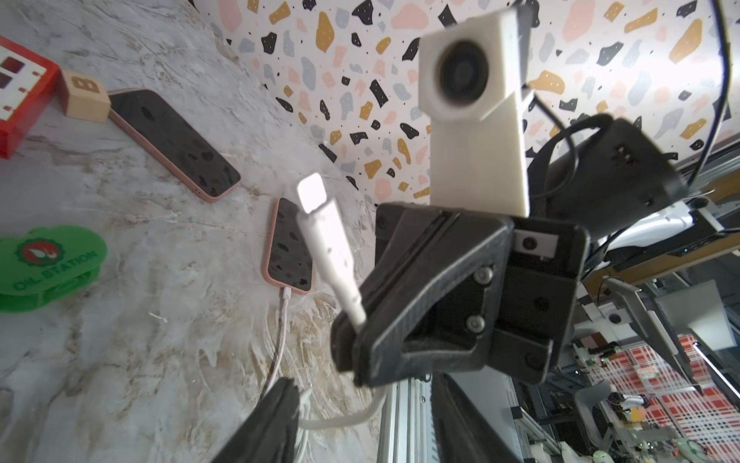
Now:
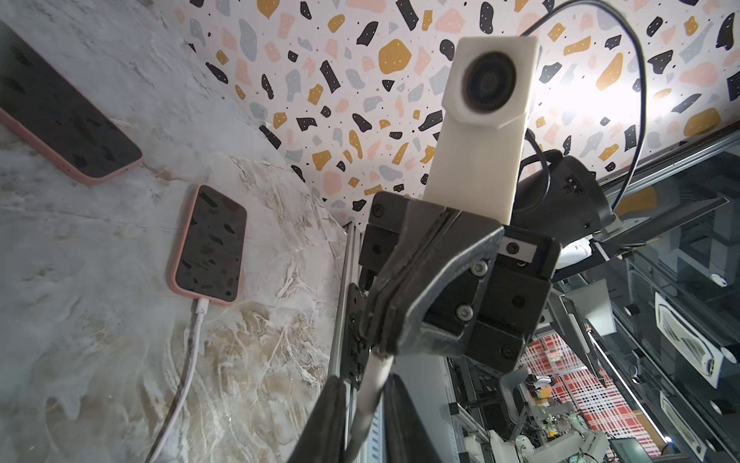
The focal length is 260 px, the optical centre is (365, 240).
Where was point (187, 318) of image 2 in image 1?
[277, 302]
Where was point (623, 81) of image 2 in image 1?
[705, 48]
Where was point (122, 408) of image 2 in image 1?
[240, 363]
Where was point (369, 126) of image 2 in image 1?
[416, 133]
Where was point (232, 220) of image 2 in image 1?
hidden
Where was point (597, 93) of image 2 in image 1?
[671, 67]
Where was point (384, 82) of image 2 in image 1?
hidden
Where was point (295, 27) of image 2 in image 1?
[347, 55]
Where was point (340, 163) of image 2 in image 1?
[390, 170]
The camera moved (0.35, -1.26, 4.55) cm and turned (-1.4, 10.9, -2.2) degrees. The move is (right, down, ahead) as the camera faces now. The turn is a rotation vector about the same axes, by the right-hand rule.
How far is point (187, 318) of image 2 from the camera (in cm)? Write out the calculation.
In image 1: (277, 302)
Lens distortion: small
Without the rotation = (277, 302) rotated by (1.4, -10.9, 2.2) degrees = (216, 296)
Shift in x = 216 - 187 = 29 px
Pixels from centre = 216 - 365 = -149 px
Depth = (focal length · move right - pixels from centre · move ahead) / shift = (260 · 0.35 - (-149) · 4.55) / 29 = (91 - (-677.95)) / 29 = 768.95 / 29 = 26.5 cm
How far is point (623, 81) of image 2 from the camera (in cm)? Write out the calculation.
In image 1: (705, 48)
Lens distortion: small, but non-square pixels can throw off triangulation
Estimated depth ≈ 55.6 cm
